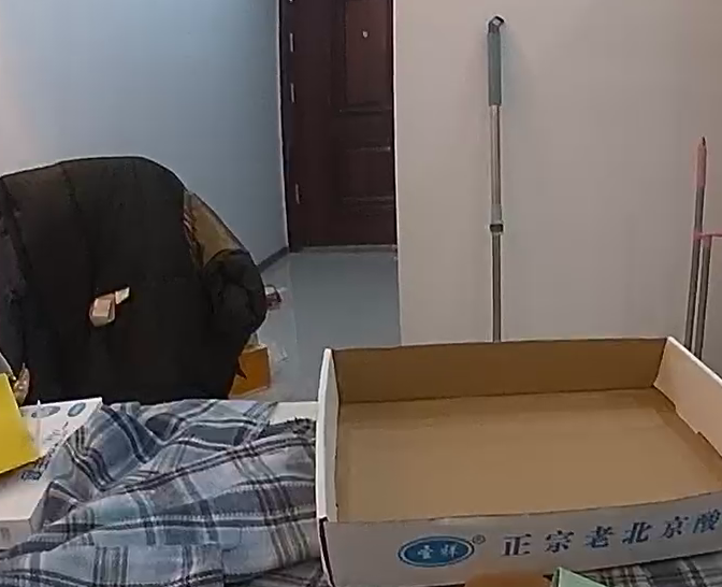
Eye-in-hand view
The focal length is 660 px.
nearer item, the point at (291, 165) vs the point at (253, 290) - the point at (253, 290)
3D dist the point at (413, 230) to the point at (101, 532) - 1.5 metres
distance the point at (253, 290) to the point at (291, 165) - 3.2 metres
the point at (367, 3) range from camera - 4.1 metres
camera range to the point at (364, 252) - 4.5 metres
